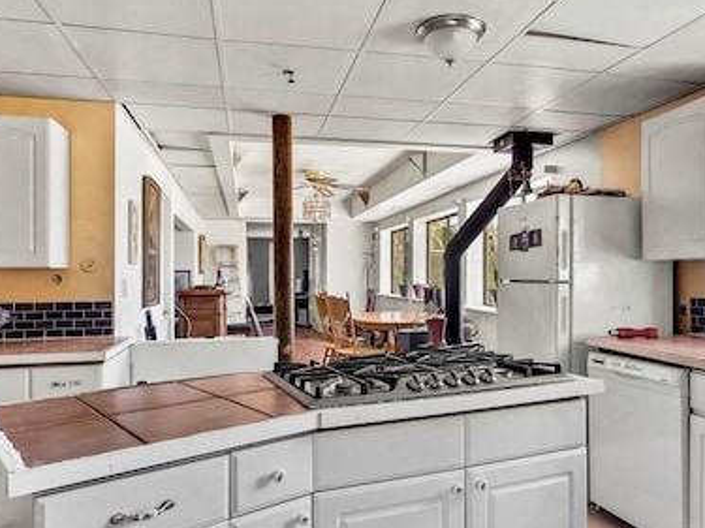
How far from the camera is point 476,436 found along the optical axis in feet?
5.54

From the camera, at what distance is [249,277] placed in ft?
40.1

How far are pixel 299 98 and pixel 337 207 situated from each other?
7.21 metres

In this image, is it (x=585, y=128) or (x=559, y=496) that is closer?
(x=559, y=496)

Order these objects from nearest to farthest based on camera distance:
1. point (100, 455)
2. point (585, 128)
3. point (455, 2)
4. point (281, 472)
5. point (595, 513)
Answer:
1. point (100, 455)
2. point (281, 472)
3. point (455, 2)
4. point (595, 513)
5. point (585, 128)

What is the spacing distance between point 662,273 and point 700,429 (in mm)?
1222

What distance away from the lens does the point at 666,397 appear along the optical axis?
2.44 metres

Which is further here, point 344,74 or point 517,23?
point 344,74

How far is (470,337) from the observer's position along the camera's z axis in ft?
18.2

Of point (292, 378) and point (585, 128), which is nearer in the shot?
point (292, 378)

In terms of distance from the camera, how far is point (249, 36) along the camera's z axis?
2455 mm

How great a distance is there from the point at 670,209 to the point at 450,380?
189 cm

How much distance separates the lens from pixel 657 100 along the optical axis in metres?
3.26

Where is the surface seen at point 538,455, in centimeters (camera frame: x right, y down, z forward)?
(58, 60, 178)

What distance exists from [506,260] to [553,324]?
0.69 meters

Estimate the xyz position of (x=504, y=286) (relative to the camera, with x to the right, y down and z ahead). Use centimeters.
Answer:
(101, 15, 376)

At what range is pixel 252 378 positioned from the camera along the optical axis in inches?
78.4

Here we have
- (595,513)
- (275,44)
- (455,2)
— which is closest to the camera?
(455,2)

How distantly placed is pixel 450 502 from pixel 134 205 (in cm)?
300

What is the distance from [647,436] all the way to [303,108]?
2.54m

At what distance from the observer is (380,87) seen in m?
3.09

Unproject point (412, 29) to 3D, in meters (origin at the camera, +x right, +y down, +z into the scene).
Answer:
(0.25, -0.95, 2.35)

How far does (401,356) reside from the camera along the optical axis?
223 centimetres
